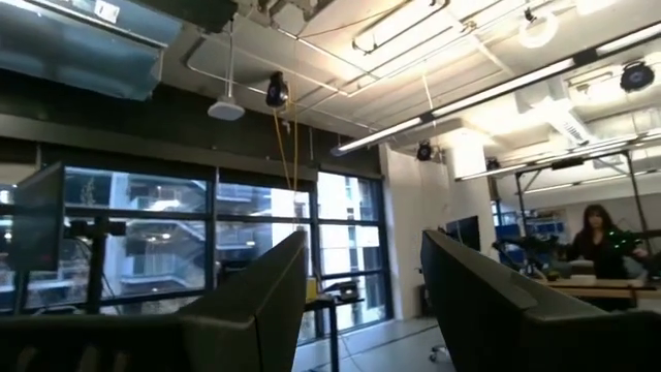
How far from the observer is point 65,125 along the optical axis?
11.175 feet

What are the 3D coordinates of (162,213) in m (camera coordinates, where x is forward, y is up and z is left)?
(4.073, -0.325, 2.136)

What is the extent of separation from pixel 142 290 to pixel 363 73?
3.63m

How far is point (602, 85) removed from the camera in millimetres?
4126

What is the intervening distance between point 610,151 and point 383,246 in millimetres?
3656

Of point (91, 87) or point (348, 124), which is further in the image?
point (348, 124)

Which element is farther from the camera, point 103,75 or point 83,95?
point 83,95

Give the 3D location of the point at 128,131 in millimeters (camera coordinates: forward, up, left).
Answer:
(3779, 628, 2377)

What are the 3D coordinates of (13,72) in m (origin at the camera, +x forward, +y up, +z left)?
(3.219, 1.106, 3.141)

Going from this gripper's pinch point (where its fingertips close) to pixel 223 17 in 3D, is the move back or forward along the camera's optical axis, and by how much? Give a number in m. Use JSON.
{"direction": "forward", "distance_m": 1.877}

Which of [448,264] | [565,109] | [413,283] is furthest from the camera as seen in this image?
[413,283]

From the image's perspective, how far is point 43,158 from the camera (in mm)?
3414

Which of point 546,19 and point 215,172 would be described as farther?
point 215,172

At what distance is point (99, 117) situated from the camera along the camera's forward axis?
3618mm

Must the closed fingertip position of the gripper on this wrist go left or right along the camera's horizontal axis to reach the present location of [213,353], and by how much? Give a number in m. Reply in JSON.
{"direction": "left", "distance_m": 0.026}

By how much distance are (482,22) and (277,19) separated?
1.95 m

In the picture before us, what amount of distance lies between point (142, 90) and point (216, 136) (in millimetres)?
1155

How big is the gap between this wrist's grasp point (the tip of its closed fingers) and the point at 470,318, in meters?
0.04

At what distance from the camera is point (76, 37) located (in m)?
2.70

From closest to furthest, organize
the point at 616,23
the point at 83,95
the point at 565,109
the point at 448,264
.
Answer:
the point at 448,264
the point at 616,23
the point at 83,95
the point at 565,109

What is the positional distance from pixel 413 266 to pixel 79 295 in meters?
4.98

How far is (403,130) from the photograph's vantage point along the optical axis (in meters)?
3.58

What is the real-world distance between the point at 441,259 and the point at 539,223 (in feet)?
19.89

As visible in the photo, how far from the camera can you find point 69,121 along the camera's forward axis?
343.5cm

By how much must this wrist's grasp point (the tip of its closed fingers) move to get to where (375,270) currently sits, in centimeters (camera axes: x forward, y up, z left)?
(595.6, -149.2, -68.6)

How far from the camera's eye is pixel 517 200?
5.66 m

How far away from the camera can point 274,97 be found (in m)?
4.09
